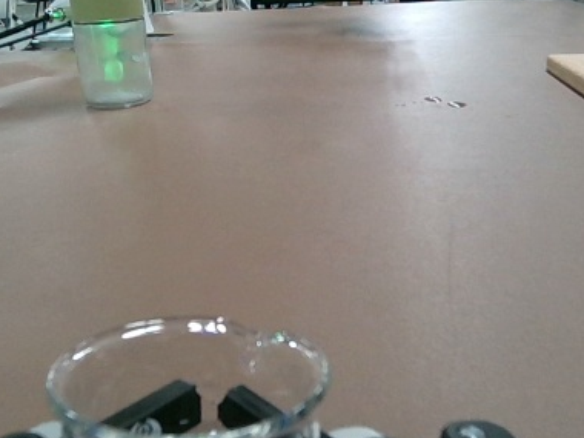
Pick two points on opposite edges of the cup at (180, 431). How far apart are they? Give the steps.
Physical size: about 5.0 cm
Opposite edges: (63, 431), (318, 431)
Size in pixels = 318 - 63 = 255 px
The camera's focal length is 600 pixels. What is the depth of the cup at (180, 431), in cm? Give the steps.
Depth = focal length * physical size / size in pixels = 600 * 5.0 / 255 = 11.8 cm
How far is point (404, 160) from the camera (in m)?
0.395
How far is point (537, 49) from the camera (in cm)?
80.3
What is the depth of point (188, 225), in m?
0.314
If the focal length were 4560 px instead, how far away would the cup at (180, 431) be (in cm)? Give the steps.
Depth = focal length * physical size / size in pixels = 4560 * 5.0 / 255 = 89.4 cm
